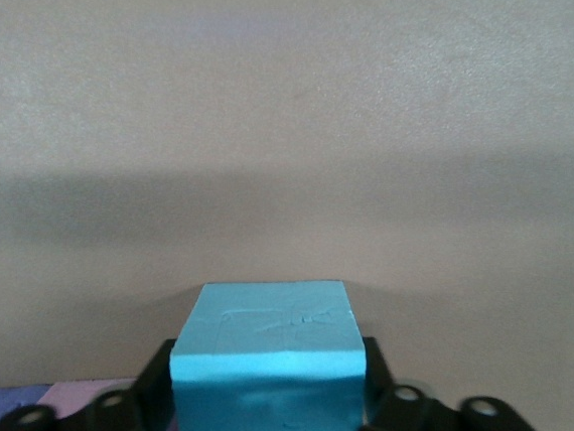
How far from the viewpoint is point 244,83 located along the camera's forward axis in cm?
15.9

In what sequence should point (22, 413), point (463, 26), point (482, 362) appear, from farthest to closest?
point (482, 362)
point (463, 26)
point (22, 413)

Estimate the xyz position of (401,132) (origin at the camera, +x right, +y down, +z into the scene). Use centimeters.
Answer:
(4.8, -3.5, 16.3)

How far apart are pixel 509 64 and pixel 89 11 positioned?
172 millimetres

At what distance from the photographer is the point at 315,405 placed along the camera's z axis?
0.401 feet

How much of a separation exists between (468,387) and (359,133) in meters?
0.13

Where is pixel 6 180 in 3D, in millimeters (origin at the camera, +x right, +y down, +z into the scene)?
(-118, -15, 165)

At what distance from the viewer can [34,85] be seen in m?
0.16

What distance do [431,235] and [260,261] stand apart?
0.08 meters

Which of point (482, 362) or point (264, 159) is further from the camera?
point (482, 362)

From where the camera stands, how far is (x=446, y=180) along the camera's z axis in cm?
16.7

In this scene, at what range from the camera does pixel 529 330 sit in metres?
0.18

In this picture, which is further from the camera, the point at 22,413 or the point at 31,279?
the point at 31,279

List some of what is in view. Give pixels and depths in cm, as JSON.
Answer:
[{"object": "cyan cube", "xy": [266, 367], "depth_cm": 12.0}]

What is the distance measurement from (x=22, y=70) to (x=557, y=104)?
0.730ft

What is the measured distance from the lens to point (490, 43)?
0.514 feet

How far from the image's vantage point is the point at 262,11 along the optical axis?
154 millimetres

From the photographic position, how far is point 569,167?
6.57 inches
